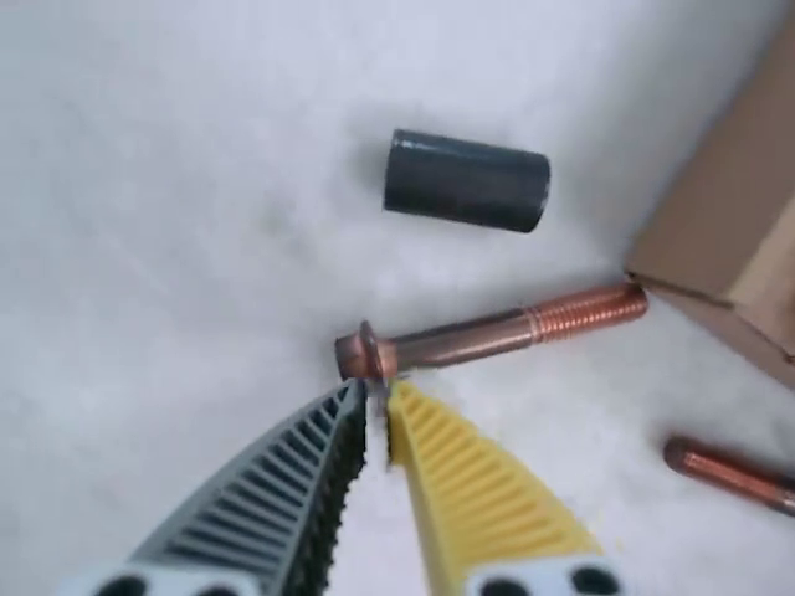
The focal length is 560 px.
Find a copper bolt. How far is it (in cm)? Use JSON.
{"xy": [492, 338], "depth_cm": 13.4}
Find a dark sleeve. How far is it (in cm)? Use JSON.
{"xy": [466, 180], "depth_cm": 11.7}
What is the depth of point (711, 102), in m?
0.134
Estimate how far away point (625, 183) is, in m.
0.136
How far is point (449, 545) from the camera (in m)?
0.085
